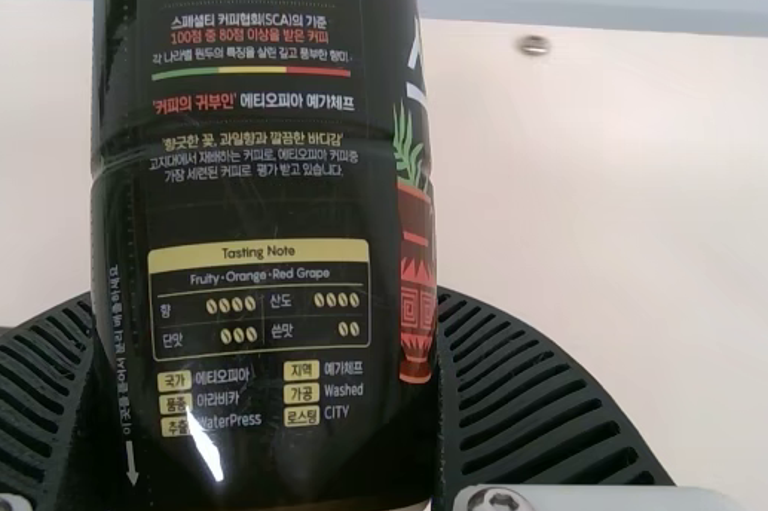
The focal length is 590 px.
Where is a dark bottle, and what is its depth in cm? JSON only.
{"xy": [266, 275], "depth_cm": 8.4}
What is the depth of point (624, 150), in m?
0.266
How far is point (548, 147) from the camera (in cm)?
26.7
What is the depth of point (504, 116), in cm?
27.6
